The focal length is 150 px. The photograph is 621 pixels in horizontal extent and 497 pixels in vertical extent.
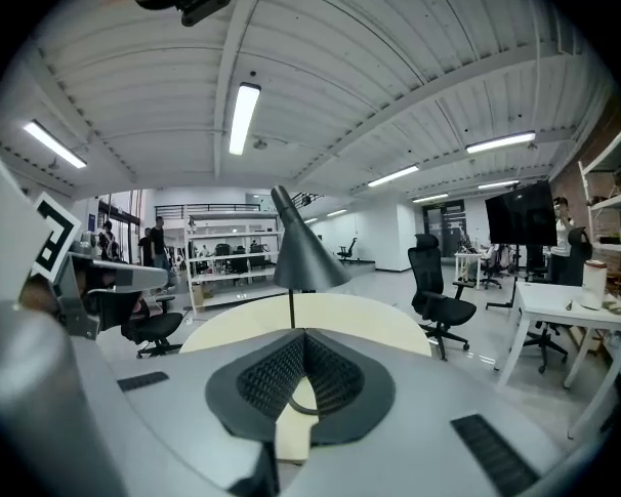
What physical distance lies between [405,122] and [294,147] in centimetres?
184.3

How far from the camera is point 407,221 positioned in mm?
5176

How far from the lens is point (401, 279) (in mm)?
4291

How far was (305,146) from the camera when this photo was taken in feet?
8.168

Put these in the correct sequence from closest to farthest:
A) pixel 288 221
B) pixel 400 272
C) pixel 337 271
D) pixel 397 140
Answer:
pixel 337 271
pixel 288 221
pixel 397 140
pixel 400 272

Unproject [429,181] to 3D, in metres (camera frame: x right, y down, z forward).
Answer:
(3.874, -2.167, 4.146)

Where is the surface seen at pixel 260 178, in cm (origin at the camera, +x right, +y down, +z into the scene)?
(-126.1, -178.4, 368.1)

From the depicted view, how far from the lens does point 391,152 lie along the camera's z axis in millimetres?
2807

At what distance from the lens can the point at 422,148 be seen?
2.510m

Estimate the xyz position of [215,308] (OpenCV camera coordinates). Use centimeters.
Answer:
(-192.5, 123.0, 275.3)

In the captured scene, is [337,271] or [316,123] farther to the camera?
[316,123]

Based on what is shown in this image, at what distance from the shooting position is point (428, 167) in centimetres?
298.6

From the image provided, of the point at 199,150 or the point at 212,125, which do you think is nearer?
the point at 212,125

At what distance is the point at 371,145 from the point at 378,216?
10.396 ft

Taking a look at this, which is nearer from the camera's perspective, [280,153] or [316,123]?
[316,123]

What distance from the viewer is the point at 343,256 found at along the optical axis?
21.029 ft

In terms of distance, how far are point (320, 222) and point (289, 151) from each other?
4467mm

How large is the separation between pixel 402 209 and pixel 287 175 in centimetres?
404.4

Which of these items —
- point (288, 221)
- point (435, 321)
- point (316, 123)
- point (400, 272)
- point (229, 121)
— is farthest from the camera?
point (400, 272)

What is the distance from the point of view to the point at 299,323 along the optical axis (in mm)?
738

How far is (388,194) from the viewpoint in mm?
4923

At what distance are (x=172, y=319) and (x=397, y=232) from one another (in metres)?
5.887

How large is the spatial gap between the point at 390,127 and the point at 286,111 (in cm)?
169.6
